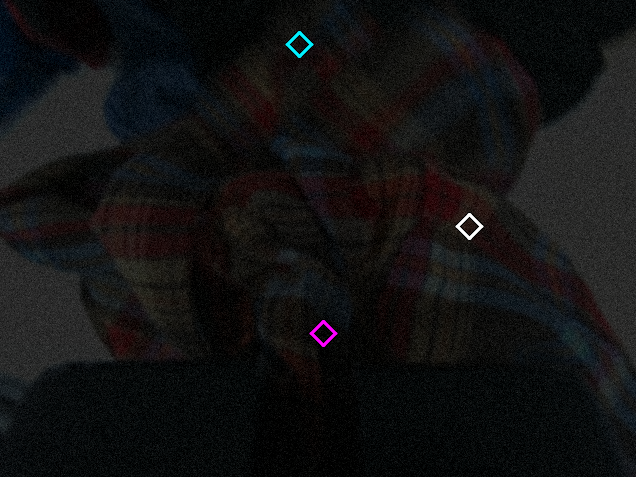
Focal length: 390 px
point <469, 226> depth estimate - 148 mm
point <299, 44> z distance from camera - 274 mm
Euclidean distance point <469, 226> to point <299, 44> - 197 mm
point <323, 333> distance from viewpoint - 84 mm
